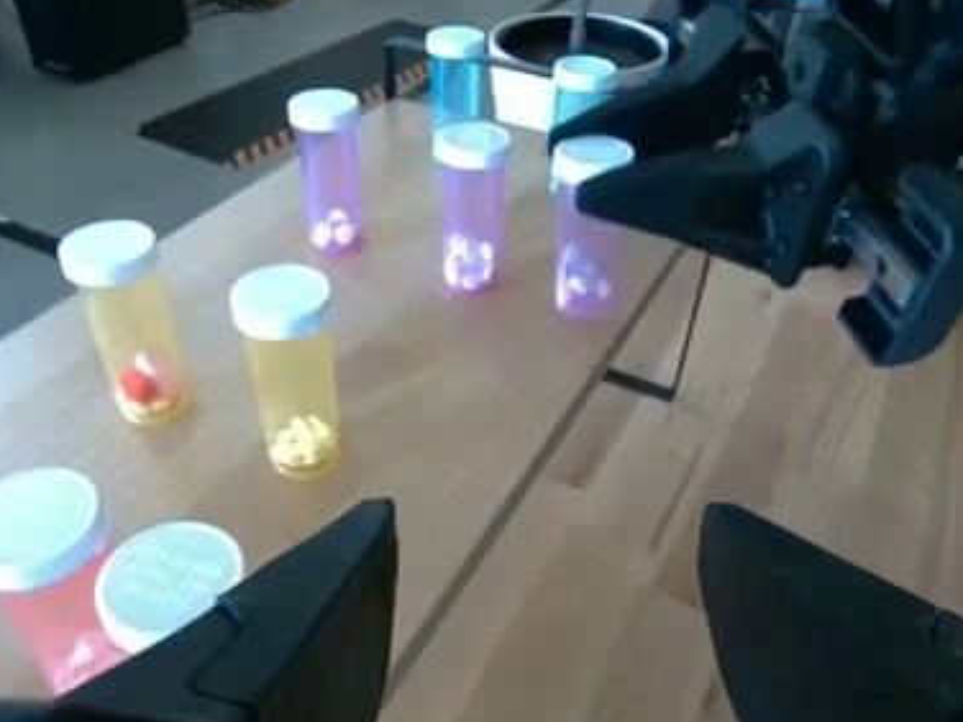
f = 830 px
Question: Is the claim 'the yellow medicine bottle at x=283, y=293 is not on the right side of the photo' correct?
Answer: Yes

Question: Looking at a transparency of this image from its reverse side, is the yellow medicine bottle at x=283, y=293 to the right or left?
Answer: Right

